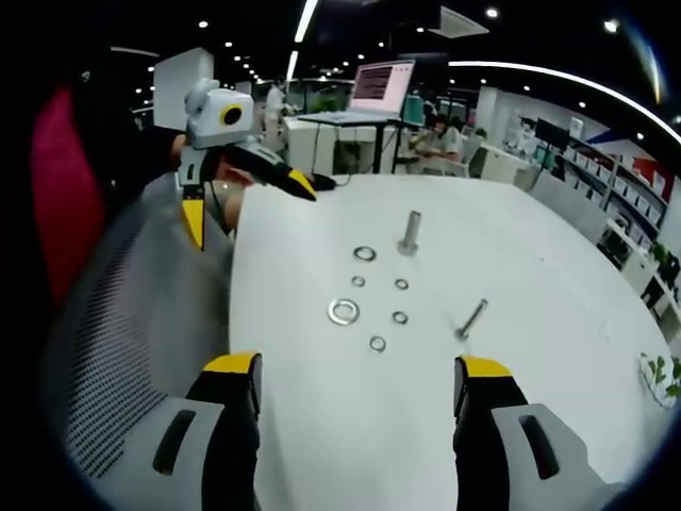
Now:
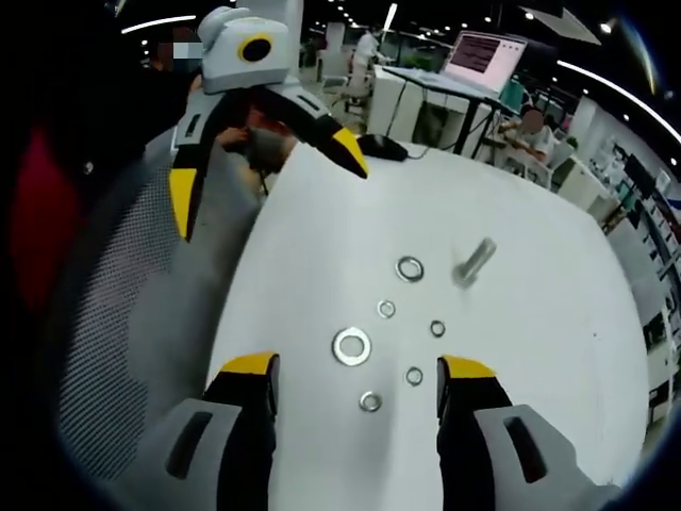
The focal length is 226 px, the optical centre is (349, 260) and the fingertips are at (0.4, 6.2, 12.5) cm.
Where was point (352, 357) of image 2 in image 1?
[346, 317]
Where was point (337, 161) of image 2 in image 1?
[293, 193]
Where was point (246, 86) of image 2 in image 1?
[222, 144]
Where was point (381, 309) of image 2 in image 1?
[353, 282]
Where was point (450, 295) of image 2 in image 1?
[402, 262]
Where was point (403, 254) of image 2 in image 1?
[356, 246]
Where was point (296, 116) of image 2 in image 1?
[259, 165]
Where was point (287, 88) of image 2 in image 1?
[250, 145]
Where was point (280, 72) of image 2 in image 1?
[245, 133]
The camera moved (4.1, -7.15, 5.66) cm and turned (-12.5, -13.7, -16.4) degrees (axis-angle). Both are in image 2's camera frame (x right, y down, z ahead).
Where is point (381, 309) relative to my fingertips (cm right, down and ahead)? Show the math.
Match in image 1: (353, 282)
Lens distortion: small
Corrected for the turn = (353, 282) rotated by (12.5, 13.7, 16.4) degrees = (408, 241)
Shift in y = 241 - 309 = -68 px
Pixels from centre = 241 - 260 = -19 px
Depth = (focal length × move down - pixels from centre × move ahead) / shift = (226 × (-7.15) - (-19) × 5.66) / (-68) = (-1615.9 - (-107.54)) / (-68) = -1508.36 / (-68) = 22.2 cm
Right of the camera = (x - centre x) × depth / focal length = (381 - 349) × 22.2 / 226 = 3.1 cm
Down from the camera = (y - centre y) × depth / focal length = (309 - 260) × 22.2 / 226 = 4.8 cm
From the fingertips = (right, down, depth) - fingertips = (3.1, 4.8, 22.2) - (0.4, 6.2, 12.5) = (2.7, -1.4, 9.7) cm
Between the fingers? no
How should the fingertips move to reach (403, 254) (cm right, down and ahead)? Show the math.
Match in image 1: (356, 246)
Lens distortion: small
Corrected for the turn = (356, 246) rotated by (12.5, 13.7, 16.4) degrees = (424, 205)
Shift in y = 205 - 254 = -49 px
Pixels from centre = 205 - 260 = -55 px
Depth = (focal length × move down - pixels from centre × move ahead) / shift = (226 × (-7.15) - (-55) × 5.66) / (-49) = (-1615.9 - (-311.3)) / (-49) = -1304.6 / (-49) = 26.6 cm
Right of the camera ≈ 6.6 cm
Down from the camera ≈ -0.7 cm
From the fingertips = (right, down, depth) - fingertips = (6.6, -0.7, 26.6) - (0.4, 6.2, 12.5) = (6.2, -6.9, 14.1) cm
Between the fingers? no
